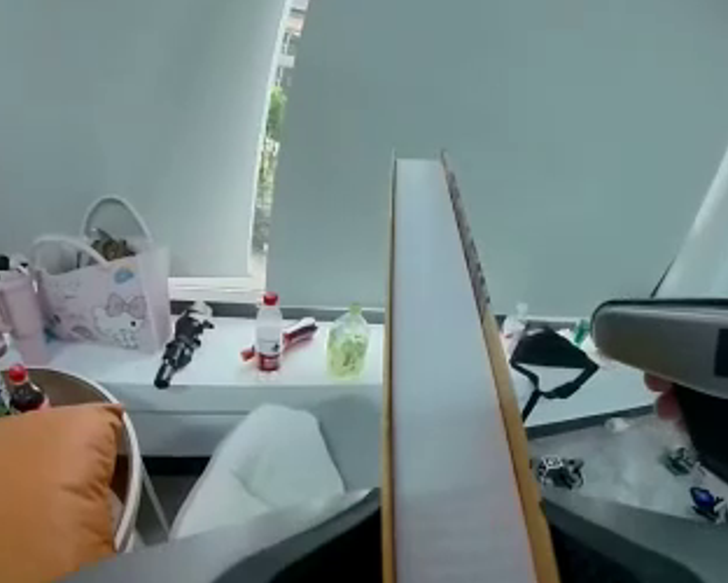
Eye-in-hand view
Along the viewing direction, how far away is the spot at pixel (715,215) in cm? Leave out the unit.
115.5

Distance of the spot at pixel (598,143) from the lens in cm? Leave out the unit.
92.7

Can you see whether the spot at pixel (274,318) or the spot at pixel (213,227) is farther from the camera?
spot at pixel (213,227)

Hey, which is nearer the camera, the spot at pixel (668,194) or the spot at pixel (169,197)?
spot at pixel (169,197)

